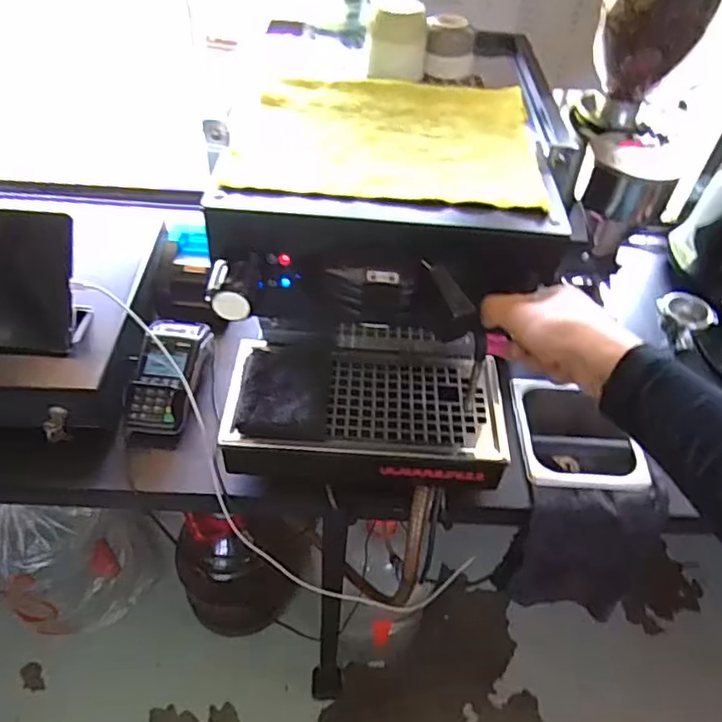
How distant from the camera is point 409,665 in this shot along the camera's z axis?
1486mm

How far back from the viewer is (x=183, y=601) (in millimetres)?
1545

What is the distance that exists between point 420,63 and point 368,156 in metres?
0.216

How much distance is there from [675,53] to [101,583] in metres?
1.506

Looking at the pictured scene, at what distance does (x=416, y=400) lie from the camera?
0.723 meters

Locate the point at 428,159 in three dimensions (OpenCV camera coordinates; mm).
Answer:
(63, -187, 556)

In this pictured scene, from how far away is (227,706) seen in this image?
55.92 inches

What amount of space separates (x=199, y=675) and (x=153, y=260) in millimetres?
1077

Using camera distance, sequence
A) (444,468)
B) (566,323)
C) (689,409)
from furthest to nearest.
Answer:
(444,468) → (566,323) → (689,409)

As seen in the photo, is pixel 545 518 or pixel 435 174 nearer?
pixel 435 174

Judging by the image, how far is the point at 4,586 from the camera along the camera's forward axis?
125.3 cm

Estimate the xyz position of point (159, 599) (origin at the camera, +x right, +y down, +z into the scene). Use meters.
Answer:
(-0.524, 0.619, 1.555)

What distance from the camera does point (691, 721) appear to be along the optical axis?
1.420 m

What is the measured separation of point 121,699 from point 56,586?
35.6cm

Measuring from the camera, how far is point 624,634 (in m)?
1.546

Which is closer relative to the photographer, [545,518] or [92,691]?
[545,518]

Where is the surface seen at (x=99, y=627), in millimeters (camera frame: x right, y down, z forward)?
(-654, 667, 1497)

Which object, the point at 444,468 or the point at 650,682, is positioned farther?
the point at 650,682

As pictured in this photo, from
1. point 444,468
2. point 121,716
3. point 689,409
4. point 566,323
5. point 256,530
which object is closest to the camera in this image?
point 689,409

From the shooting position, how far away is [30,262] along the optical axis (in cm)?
145.3

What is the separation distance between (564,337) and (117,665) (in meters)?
1.501

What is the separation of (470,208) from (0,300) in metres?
1.299

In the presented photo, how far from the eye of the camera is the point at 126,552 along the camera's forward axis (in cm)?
152.3
